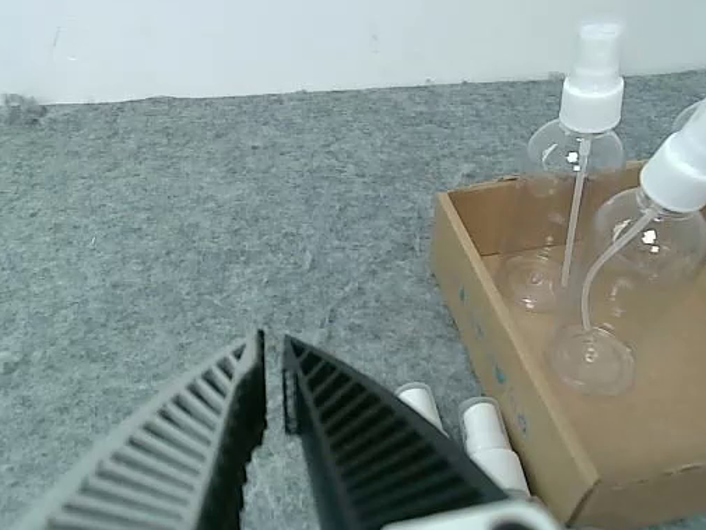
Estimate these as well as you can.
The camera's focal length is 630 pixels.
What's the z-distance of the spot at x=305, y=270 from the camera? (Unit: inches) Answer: Approx. 13.8 inches
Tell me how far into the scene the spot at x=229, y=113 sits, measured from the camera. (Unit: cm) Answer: Approx. 47.0 centimeters
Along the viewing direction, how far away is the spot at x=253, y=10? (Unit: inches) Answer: Approx. 17.6 inches
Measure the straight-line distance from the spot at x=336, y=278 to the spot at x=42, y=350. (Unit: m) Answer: Approx. 0.153 meters
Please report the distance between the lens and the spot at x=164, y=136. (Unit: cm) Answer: Approx. 44.8 centimeters
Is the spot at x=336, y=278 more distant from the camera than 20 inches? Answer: No
